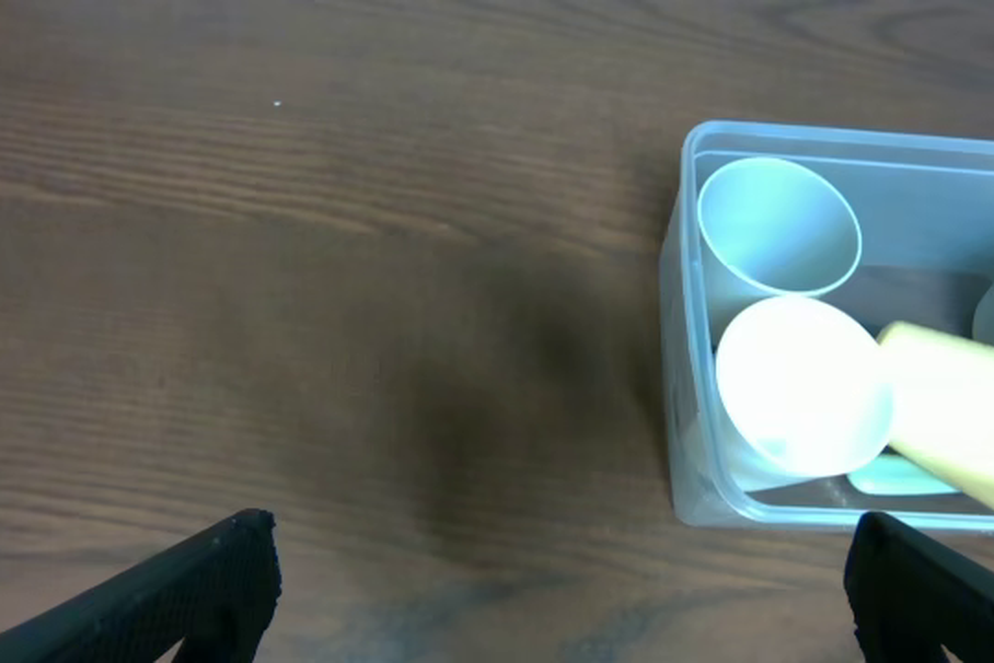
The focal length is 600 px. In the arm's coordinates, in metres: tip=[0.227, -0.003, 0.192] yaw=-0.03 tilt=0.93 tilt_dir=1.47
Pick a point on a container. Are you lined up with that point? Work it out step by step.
Container: pixel (952, 196)
Spot straight below the gripper: (512, 603)
Error right in the image ≈ 0.234 m
Error up in the image ≈ 0.208 m
Image right, in the arm's axes = (cos(yaw), sin(yaw)) = (cos(-0.03), sin(-0.03)) = (1.000, -0.030)
Image up, in the arm's axes = (-sin(yaw), cos(yaw)) = (0.030, 1.000)
Move = error right × image right + error up × image up = 0.234 × (1.000, -0.030) + 0.208 × (0.030, 1.000) = (0.240, 0.201) m
Target = tip + move = (0.227, -0.003) + (0.240, 0.201) = (0.467, 0.198) m
Distance to move = √(0.240² + 0.201²) = 0.313 m
Lined up (within 0.02 m)? 0.313 ≥ 0.02, so no
